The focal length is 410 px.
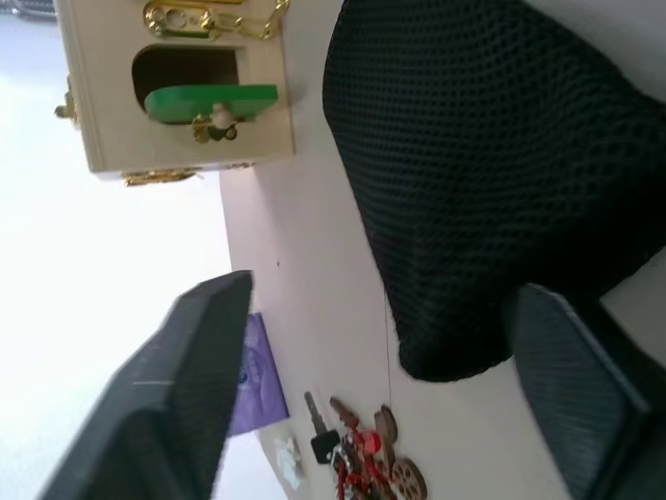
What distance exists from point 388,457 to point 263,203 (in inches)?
8.66

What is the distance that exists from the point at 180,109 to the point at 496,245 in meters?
0.202

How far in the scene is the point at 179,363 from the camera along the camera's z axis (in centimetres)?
6.3

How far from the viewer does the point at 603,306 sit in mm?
72

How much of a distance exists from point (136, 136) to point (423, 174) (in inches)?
7.42

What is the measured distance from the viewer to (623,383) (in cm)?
5.9

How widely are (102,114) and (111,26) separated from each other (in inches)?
1.86

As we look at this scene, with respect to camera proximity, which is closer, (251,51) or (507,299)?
(507,299)

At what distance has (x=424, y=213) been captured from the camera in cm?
11.1

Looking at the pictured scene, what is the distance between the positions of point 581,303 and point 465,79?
64mm

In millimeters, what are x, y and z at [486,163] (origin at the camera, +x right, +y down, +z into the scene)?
(37, -22, 100)

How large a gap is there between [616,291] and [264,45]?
9.34 inches

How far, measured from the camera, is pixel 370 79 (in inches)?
5.77

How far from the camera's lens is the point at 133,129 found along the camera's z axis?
0.760 feet

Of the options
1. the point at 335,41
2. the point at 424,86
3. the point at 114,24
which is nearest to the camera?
the point at 424,86

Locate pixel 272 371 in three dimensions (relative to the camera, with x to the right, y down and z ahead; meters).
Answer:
(-0.062, 0.120, 0.415)

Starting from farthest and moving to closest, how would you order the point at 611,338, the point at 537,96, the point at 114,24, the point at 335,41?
1. the point at 114,24
2. the point at 335,41
3. the point at 537,96
4. the point at 611,338

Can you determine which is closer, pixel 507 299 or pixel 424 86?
pixel 507 299

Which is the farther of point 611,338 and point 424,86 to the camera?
point 424,86

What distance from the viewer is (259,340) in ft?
1.386

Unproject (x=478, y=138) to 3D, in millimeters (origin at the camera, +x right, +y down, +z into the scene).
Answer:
(36, -29, 102)

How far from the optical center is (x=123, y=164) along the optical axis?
9.28 inches

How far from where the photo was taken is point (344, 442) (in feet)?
0.831
